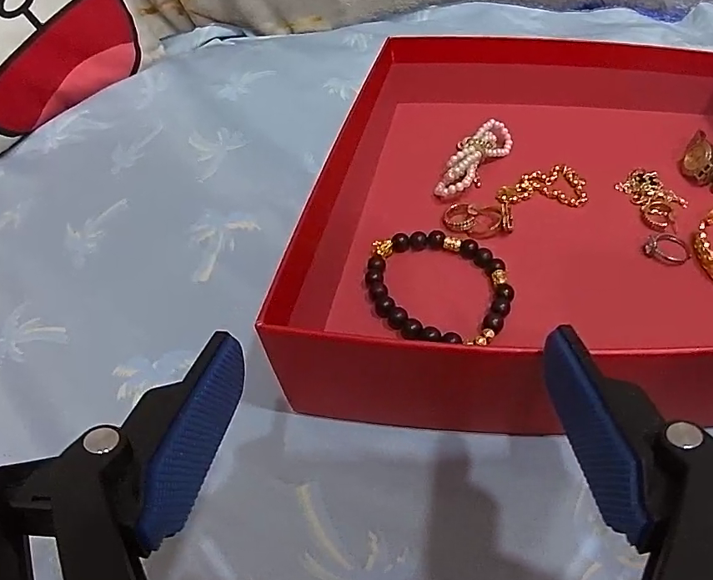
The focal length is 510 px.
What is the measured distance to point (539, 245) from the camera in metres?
0.223

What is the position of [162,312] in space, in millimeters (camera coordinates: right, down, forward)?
(-87, 12, 221)

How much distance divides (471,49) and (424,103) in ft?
0.161

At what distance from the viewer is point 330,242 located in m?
0.207

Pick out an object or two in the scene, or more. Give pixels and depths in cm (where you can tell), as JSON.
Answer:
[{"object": "red tray", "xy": [501, 387], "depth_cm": 14.0}, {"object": "black bead bracelet", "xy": [437, 275]}]

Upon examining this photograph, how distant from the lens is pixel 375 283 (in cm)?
21.1

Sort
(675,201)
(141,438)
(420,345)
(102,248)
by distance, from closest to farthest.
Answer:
1. (141,438)
2. (420,345)
3. (675,201)
4. (102,248)

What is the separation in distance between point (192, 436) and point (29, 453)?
130mm

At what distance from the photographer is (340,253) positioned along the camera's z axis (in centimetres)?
22.3

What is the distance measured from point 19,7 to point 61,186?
0.590 ft

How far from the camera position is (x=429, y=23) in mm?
410

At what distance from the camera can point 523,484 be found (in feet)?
0.485

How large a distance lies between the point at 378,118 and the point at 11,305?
231 mm

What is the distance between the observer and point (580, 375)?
9.4cm

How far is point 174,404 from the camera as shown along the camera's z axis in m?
0.091

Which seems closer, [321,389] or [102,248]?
[321,389]

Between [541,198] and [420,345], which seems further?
[541,198]

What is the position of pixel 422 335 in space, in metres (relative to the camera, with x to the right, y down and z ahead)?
(0.024, 0.017, 0.191)
